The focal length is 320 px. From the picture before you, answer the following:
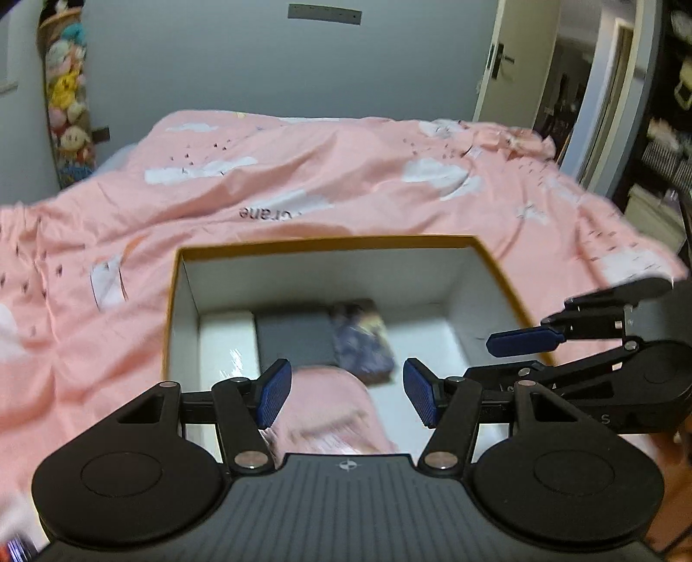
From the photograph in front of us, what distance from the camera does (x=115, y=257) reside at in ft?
1.080

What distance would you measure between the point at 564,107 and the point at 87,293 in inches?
204.91

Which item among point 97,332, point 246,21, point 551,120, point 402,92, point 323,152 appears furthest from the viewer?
point 551,120

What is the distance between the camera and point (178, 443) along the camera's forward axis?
6.0 cm

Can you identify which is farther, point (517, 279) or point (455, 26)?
point (455, 26)

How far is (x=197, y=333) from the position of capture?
0.289 m

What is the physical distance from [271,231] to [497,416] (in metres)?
0.383

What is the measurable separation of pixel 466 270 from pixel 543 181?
780mm

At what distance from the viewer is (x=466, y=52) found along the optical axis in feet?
5.115

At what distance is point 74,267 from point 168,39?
1.710 metres

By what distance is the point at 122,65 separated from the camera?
113.8 cm

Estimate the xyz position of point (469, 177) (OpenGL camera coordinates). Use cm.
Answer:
(29.9, 27.2, -71.7)

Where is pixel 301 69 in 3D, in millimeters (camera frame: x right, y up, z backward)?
(-267, 1269, -1535)

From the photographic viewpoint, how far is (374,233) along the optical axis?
17.51 inches

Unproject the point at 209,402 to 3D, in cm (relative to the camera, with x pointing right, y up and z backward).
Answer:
(-4.3, -3.5, -8.9)

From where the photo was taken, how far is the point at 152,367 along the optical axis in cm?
26.2

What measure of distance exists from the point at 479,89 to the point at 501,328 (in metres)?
2.057

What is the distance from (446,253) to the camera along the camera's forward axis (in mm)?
330

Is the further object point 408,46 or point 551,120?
point 551,120

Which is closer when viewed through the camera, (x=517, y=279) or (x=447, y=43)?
(x=517, y=279)

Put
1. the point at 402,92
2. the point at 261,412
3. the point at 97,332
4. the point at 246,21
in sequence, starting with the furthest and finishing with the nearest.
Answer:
the point at 402,92 → the point at 246,21 → the point at 97,332 → the point at 261,412

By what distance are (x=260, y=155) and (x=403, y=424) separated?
521 mm

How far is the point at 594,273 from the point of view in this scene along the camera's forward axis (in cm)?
39.6
